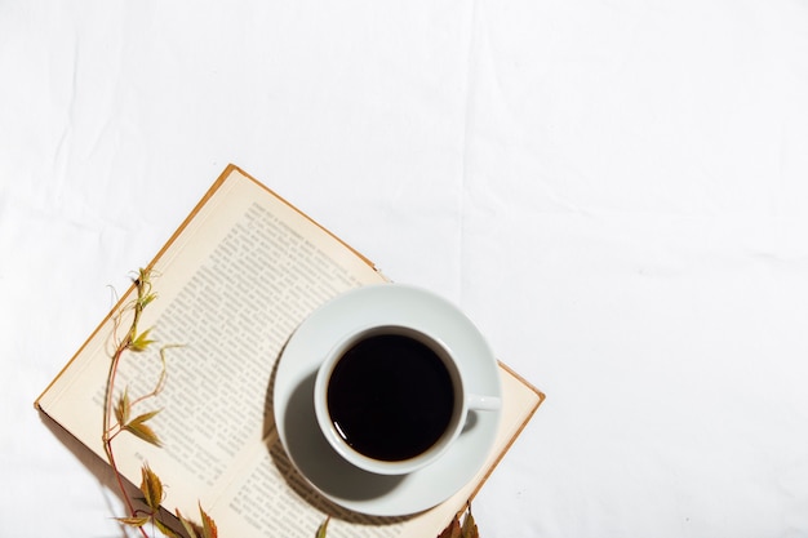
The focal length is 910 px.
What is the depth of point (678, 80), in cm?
63.7
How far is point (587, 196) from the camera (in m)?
0.624
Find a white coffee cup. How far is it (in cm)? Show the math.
Pixel: (393, 399)
Endpoints: (314, 394), (500, 405)
Size in the image = sqrt((500 - 314)^2 + (405 - 394)^2) = 186 px
Physical size ≈ 11.3 cm
Distance from the camera = focal length * physical size / size in the image = 910 * 11.3 / 186 = 55.3 cm
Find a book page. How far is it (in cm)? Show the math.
Pixel: (212, 337)
Endpoints: (124, 474), (297, 213)
Size in the image = sqrt((297 - 124)^2 + (474 - 213)^2) = 313 px
Physical size ≈ 20.4 cm
Distance from the camera = focal length * physical size / size in the image = 910 * 20.4 / 313 = 59.3 cm
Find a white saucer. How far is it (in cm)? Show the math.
Pixel: (306, 423)
Endpoints: (381, 284), (381, 514)
Size in the image = 514 - 284 = 230 px
Physical size ≈ 14.2 cm
Distance from the camera = focal length * physical size / size in the image = 910 * 14.2 / 230 = 56.2 cm
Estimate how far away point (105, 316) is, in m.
0.607
